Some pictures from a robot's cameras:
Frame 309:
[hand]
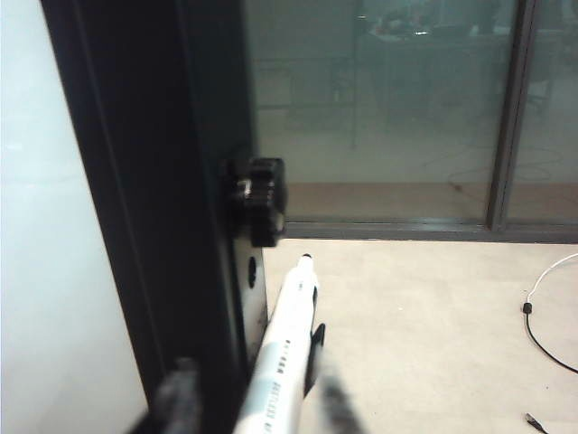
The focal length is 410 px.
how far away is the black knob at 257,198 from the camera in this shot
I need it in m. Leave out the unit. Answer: 0.09
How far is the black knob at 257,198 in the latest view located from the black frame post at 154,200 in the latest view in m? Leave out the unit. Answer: 0.02
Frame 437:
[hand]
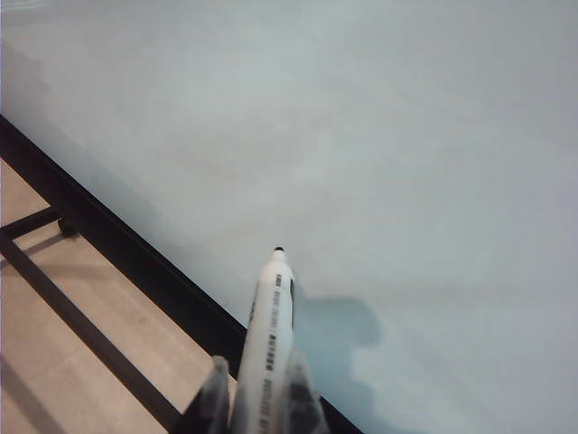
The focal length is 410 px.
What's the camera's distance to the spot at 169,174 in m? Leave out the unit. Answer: 0.33
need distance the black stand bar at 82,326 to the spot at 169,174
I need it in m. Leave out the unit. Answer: 0.67
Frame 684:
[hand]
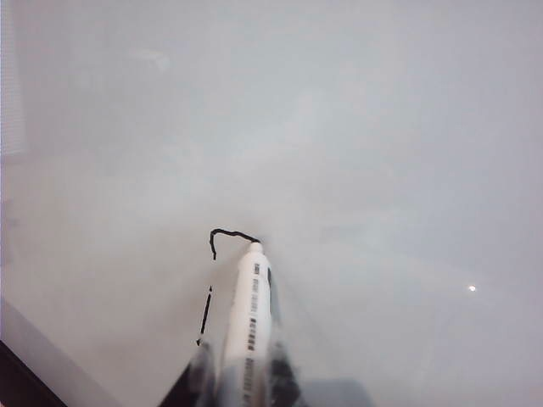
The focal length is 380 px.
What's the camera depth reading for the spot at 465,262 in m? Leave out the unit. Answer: 0.14
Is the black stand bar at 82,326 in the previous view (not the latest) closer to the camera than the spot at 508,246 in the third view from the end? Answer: yes
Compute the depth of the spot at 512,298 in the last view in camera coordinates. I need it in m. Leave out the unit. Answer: 0.13
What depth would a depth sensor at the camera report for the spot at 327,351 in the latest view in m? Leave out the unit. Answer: 0.18
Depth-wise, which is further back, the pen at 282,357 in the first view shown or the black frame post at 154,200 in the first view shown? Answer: pen
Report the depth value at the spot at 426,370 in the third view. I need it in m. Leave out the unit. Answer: 0.16
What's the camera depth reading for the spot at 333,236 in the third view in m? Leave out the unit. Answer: 0.16
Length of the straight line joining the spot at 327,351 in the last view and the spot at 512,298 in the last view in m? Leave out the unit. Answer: 0.09
